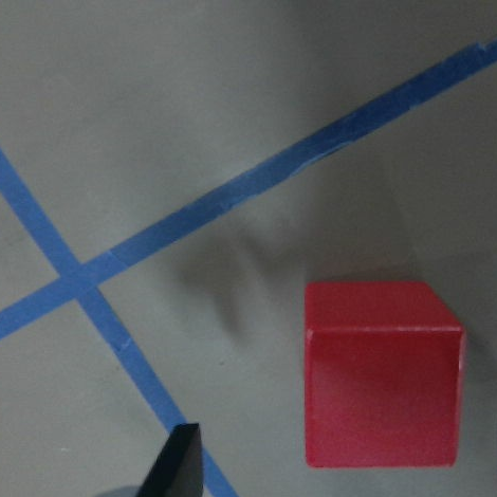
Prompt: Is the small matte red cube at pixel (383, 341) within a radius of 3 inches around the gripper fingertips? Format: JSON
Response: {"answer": true}

